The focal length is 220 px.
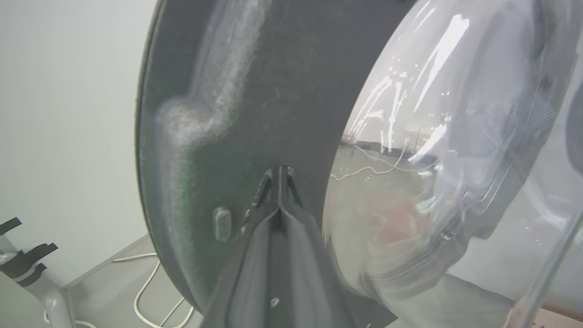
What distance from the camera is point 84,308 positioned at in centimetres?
58.3

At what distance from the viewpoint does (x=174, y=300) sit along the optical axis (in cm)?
60.8

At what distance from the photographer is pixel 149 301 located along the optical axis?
0.608 metres

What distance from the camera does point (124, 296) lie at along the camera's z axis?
0.618 meters

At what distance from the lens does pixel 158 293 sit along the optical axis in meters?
0.629

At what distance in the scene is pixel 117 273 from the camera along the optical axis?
0.694 m

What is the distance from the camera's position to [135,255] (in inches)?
29.86
